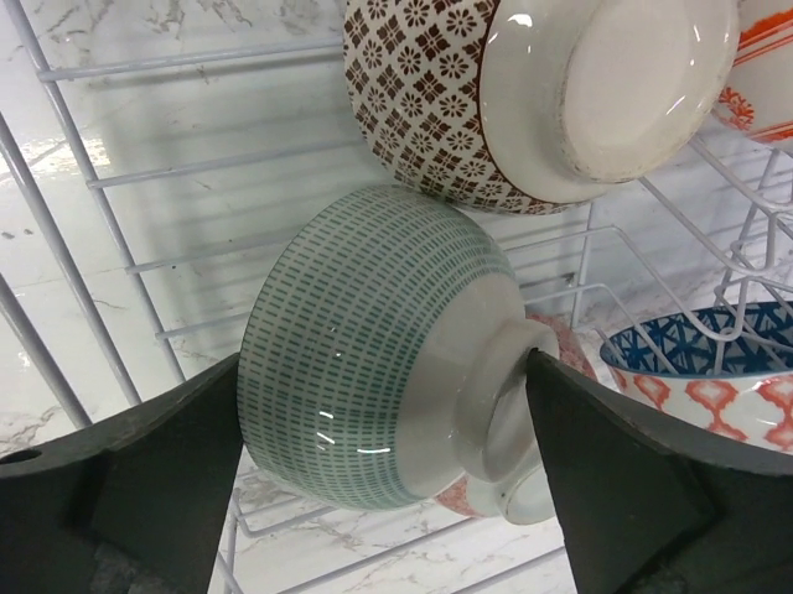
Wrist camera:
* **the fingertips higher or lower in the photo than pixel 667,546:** higher
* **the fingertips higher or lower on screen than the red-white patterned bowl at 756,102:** lower
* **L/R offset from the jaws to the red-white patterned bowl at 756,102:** 11.2 cm right
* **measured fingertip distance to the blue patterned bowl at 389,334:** 3.0 cm
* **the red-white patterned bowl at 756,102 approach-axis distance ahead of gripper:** 5.8 cm
